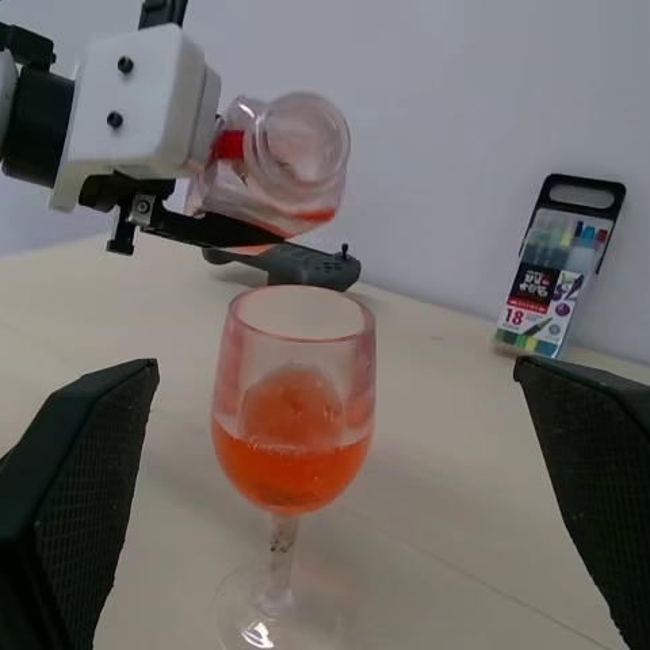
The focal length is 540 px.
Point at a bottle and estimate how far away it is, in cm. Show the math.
Location: (274, 175)
Edges: (212, 145), (344, 176)
Apparent size = √((344 − 212)² + (176 − 145)²) = 136 px
Actual size ≈ 5.5 cm
Depth = focal length × actual size ÷ apparent size = 540 × 5.5 ÷ 136 = 21.8 cm
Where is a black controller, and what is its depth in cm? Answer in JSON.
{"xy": [289, 263], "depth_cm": 64.4}
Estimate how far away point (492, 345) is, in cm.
58.9
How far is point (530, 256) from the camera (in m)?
0.561
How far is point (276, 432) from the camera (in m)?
0.211
